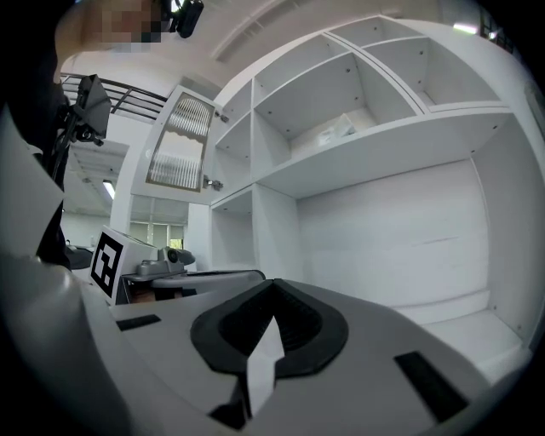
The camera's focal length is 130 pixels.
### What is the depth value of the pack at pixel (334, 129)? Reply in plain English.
The pack at pixel (334, 129) appears at a camera distance of 23.6 cm.

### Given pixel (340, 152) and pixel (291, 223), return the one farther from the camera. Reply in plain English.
Of pixel (340, 152) and pixel (291, 223), the more remote from the camera is pixel (291, 223).

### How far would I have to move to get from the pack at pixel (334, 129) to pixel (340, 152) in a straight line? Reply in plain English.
Going straight from the pack at pixel (334, 129) to pixel (340, 152) covers 6.4 cm.

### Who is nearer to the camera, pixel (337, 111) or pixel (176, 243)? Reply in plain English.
Of pixel (337, 111) and pixel (176, 243), the shallower in depth is pixel (337, 111).

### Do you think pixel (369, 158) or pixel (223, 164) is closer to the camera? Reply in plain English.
Comparing how far pixel (369, 158) and pixel (223, 164) are from the camera, the nearer is pixel (369, 158).

